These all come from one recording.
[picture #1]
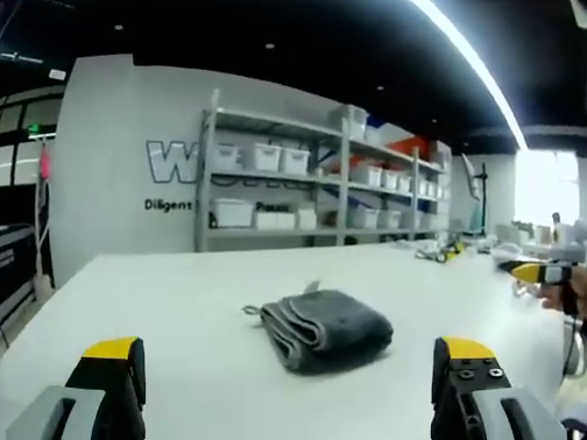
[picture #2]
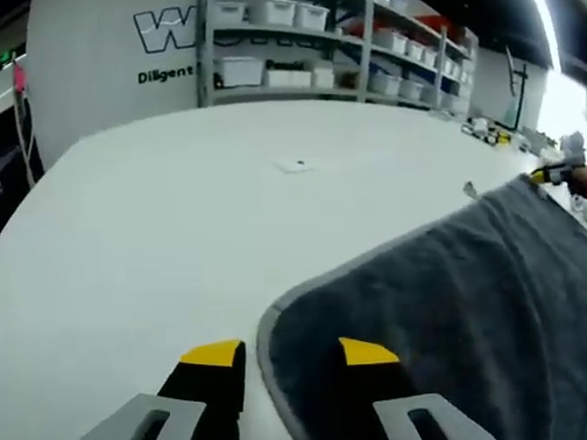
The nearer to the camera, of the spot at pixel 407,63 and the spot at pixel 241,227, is the spot at pixel 241,227.
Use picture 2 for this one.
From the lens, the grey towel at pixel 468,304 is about fourteen centimetres away.
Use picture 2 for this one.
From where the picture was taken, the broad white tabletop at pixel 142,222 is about twenty centimetres away.
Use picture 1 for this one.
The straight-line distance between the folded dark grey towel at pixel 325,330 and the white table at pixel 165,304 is thirty-seven centimetres.
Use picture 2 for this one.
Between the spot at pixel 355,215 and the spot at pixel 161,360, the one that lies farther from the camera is the spot at pixel 355,215.
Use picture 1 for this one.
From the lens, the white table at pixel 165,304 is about forty-eight centimetres away.
